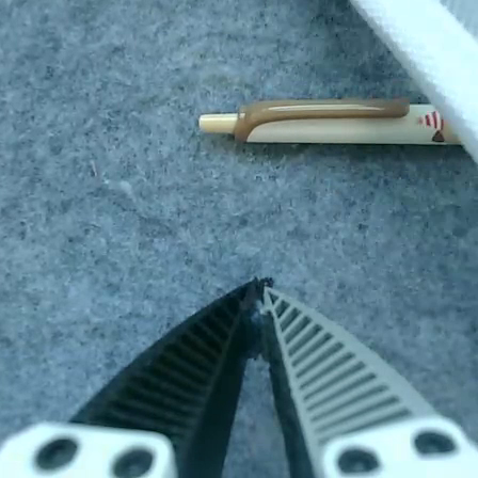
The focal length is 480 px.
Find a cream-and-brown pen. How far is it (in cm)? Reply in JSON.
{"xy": [327, 123], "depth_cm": 16.3}
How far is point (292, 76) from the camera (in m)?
0.181
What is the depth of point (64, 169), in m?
0.188
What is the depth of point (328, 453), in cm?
7.5
